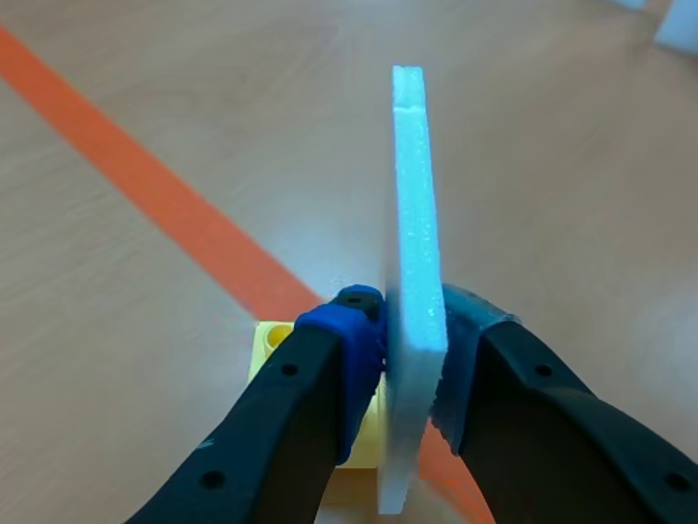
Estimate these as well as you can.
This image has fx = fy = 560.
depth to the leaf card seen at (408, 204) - 75 mm
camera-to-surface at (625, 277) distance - 182 mm
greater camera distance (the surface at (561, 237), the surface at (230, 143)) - the surface at (230, 143)
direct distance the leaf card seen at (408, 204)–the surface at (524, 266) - 121 mm
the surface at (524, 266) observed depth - 185 mm
